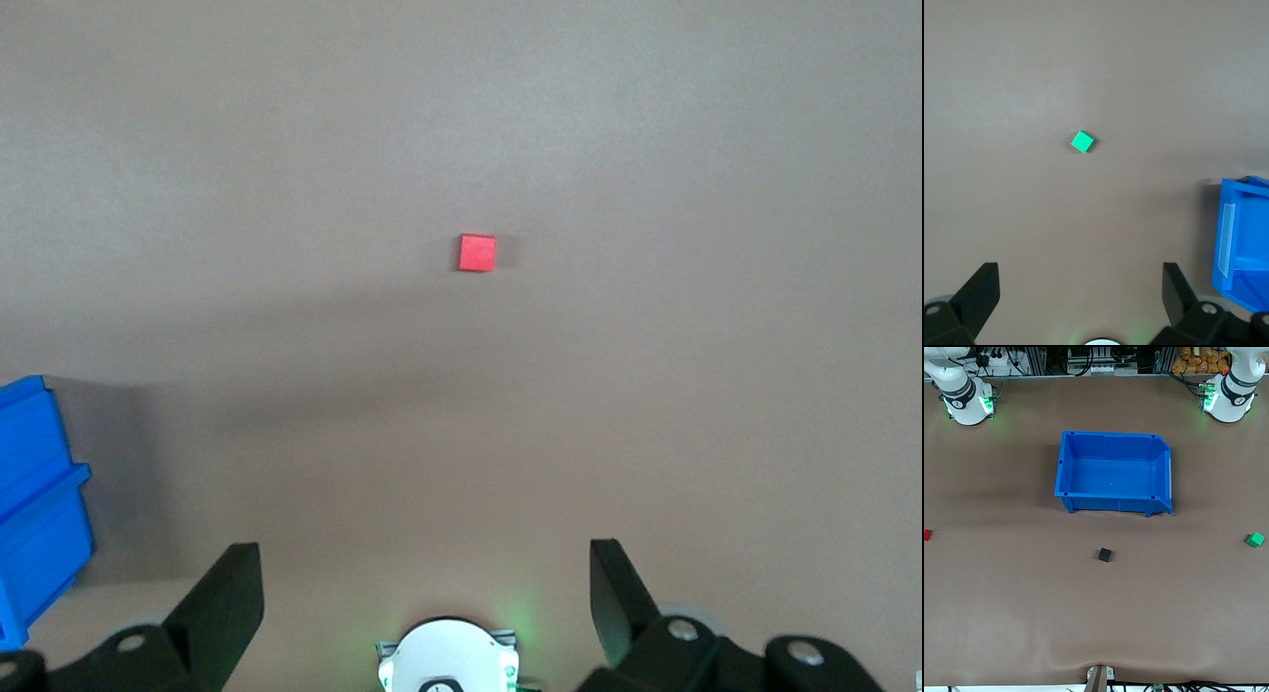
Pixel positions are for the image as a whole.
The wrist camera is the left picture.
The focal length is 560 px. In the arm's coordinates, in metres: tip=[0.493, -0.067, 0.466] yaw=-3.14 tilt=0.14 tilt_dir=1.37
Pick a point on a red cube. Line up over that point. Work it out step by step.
Red cube: pixel (476, 252)
Where the gripper would land: (461, 295)
Offset right in the image ≈ 0.016 m
Offset up in the image ≈ 0.049 m
Image right, in the arm's axes = (cos(yaw), sin(yaw)) = (cos(-3.14), sin(-3.14)) = (-1.000, -0.002)
Image up, in the arm's axes = (-sin(yaw), cos(yaw)) = (0.002, -1.000)
Move = offset right × image right + offset up × image up = 0.016 × (-1.000, -0.002) + 0.049 × (0.002, -1.000) = (-0.016, -0.049) m
Goal = tip + move = (0.493, -0.067) + (-0.016, -0.049) = (0.477, -0.116) m
Length of the move = √((-0.016)² + (-0.049)²) = 0.052 m
Already lined up (within 0.02 m)? 0.052 ≥ 0.02, so no
